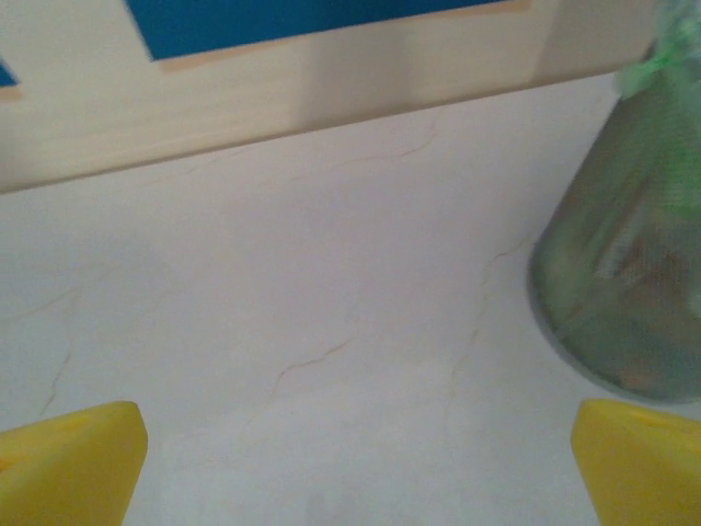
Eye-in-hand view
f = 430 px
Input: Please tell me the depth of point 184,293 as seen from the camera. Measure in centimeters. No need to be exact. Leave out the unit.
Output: 44
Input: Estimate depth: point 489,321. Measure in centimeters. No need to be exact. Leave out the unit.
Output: 43
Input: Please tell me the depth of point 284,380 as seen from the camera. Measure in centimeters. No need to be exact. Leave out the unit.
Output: 40
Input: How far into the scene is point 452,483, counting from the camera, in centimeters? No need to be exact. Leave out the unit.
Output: 36
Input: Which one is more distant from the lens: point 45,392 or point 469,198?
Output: point 469,198
